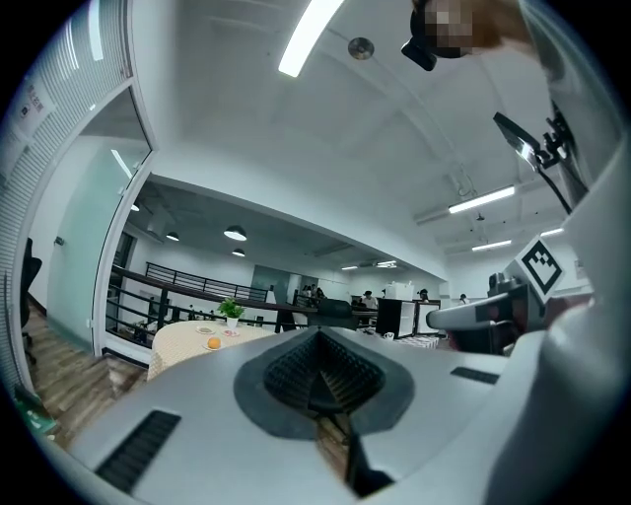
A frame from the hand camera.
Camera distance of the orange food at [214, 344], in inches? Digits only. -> 27.5
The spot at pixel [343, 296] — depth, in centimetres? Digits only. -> 742.8
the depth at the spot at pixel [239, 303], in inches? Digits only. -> 60.0
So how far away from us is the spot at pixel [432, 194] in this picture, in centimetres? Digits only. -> 290.1
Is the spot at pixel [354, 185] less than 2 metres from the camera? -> No.
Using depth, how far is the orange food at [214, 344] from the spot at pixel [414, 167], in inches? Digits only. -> 151.3
